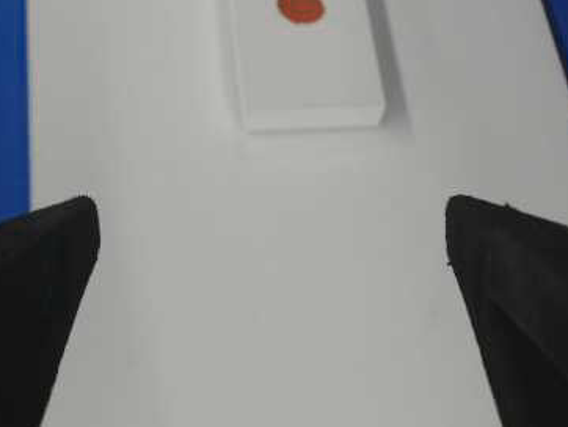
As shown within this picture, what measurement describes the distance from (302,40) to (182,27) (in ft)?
0.184

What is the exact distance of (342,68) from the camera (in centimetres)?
40.3

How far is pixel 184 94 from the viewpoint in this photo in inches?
16.39

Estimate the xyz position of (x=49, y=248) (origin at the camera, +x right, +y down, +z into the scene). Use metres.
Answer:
(-0.030, 0.005, 0.132)

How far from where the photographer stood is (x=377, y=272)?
1.259 feet

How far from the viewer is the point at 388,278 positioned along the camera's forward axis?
1.255 feet

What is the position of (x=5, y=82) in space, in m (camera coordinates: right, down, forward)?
(-0.113, -0.053, 0.413)

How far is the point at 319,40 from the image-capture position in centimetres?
40.9

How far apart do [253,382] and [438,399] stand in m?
0.065

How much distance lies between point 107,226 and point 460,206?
255 mm

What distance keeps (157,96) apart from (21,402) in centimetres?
29.3

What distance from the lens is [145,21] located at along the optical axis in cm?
43.3

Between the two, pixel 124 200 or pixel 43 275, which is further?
pixel 124 200

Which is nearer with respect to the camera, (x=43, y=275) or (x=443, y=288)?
(x=43, y=275)

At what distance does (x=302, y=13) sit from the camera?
1.355 feet

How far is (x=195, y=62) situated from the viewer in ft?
1.392

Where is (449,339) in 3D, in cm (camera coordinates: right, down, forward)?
(6.0, 4.6, 37.3)

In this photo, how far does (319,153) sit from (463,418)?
0.117m

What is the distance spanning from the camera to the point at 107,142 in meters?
0.405

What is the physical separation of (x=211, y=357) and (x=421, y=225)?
0.096 m

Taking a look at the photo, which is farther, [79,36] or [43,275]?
[79,36]
